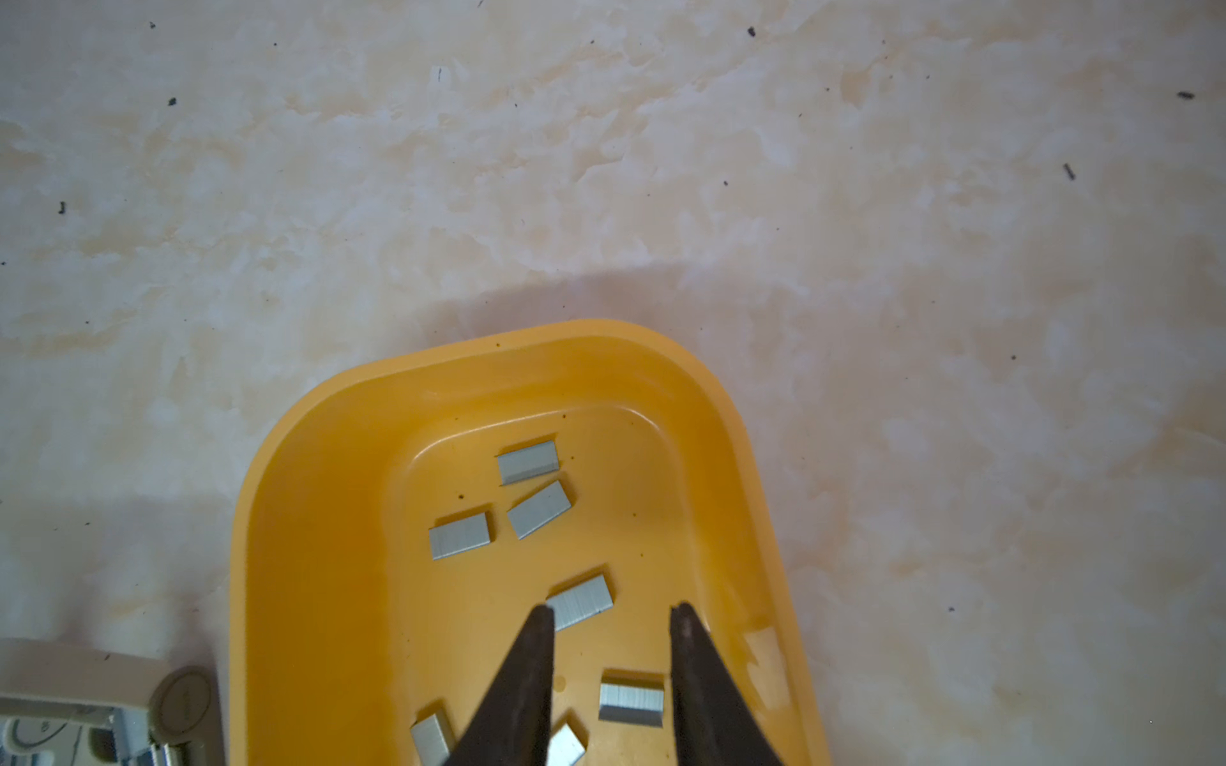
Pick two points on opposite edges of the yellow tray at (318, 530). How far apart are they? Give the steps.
Real span ≈ 16.7 cm
Edges: (232, 543), (776, 543)
Apparent span = 776 − 232 = 544 px
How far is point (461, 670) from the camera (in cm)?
18.2
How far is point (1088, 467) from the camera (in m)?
0.18
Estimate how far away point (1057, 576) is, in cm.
17.6
